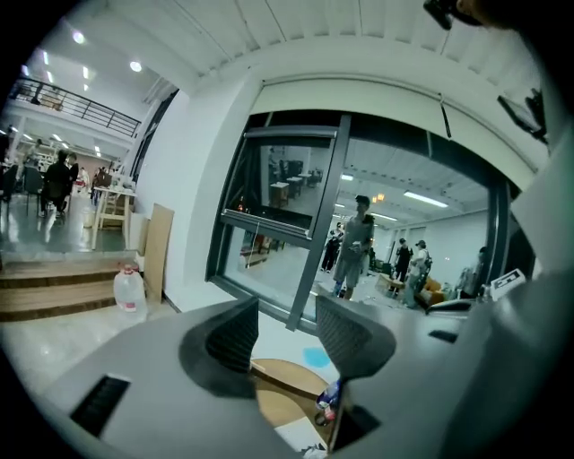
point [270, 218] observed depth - 105 centimeters
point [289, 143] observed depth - 101 centimeters
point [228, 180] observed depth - 113 centimeters
